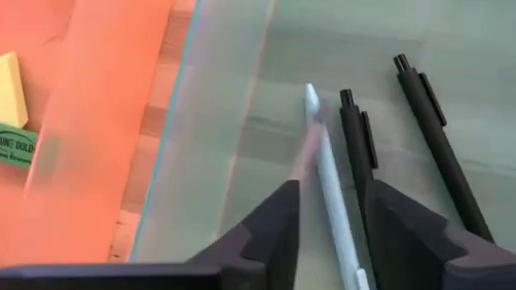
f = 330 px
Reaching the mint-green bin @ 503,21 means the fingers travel 9.5 cm to the right, 5.2 cm up and 9.2 cm forward.
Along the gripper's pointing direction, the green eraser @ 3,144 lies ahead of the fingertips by 7.1 cm.
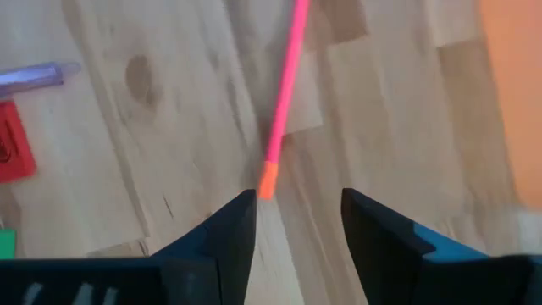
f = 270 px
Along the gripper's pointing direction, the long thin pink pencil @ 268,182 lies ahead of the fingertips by 6.6 cm.
